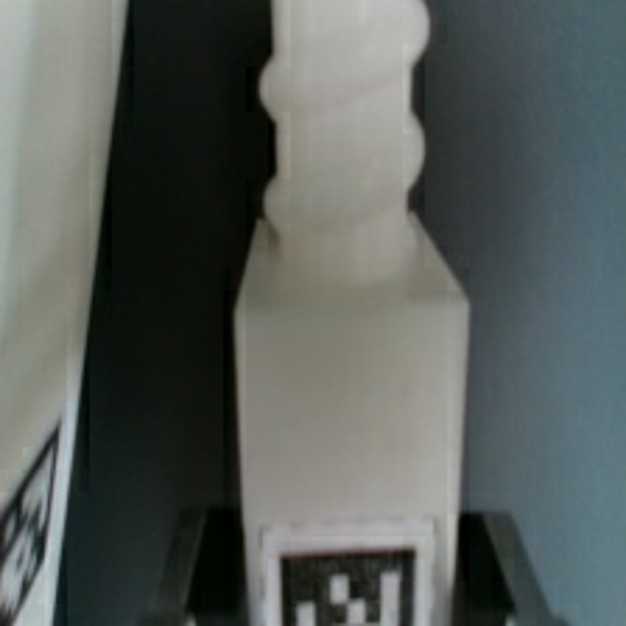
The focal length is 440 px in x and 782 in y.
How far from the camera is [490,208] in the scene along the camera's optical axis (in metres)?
0.10

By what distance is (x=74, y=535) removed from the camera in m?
0.10

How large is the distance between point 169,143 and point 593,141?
90mm

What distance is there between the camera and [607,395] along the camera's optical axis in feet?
0.35

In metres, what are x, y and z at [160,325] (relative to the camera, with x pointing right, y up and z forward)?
(-0.034, -0.002, 0.097)

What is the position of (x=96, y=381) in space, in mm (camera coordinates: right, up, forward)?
(-49, -9, 98)

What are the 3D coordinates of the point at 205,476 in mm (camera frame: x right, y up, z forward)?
(-26, -22, 104)

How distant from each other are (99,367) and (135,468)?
0.051 feet

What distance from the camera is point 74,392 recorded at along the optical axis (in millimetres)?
95

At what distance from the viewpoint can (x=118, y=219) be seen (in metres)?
0.09

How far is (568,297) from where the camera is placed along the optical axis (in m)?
0.10

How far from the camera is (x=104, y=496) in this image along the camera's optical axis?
104 millimetres

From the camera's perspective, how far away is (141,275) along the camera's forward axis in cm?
9.5

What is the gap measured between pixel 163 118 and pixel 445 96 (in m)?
0.06

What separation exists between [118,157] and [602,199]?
4.07 inches

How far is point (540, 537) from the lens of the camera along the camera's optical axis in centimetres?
11.1

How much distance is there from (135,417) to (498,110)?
0.288ft
